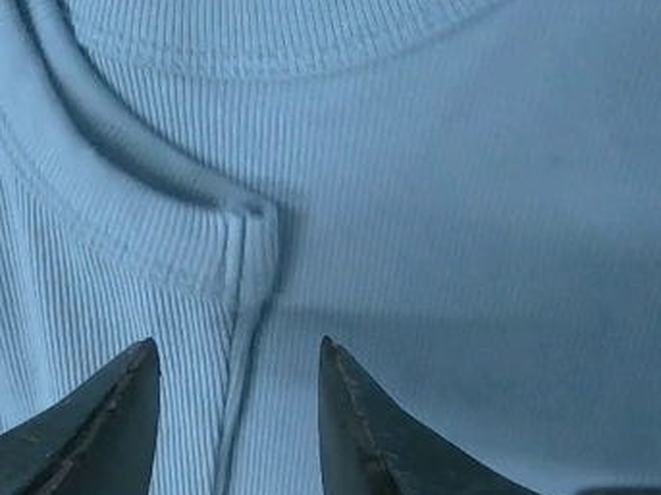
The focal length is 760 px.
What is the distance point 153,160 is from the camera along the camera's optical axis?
6.78 inches

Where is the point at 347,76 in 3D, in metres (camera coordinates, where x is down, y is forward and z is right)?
(-0.036, 0.159, 0.003)

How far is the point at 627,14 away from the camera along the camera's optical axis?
0.145 metres

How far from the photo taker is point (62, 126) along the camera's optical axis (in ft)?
0.565

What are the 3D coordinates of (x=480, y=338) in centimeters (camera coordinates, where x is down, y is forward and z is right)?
(1.9, 16.5, 3.2)

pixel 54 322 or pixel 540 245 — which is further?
pixel 54 322

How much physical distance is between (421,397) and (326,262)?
0.037 meters

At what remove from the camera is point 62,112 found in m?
0.173

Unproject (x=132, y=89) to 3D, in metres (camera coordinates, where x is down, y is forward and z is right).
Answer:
(-0.036, 0.172, -0.046)

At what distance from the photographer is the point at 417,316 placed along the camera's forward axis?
0.167 m

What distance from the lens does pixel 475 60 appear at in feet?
0.501

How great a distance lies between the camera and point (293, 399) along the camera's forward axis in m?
0.179

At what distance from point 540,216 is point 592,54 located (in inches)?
1.26

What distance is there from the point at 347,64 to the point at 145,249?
62 millimetres

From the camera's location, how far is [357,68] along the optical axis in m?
0.158

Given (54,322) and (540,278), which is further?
(54,322)

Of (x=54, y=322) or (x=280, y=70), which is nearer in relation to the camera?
(x=280, y=70)

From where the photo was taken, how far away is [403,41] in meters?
0.155

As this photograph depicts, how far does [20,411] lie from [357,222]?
0.107 metres

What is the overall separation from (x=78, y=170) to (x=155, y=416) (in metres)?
0.065
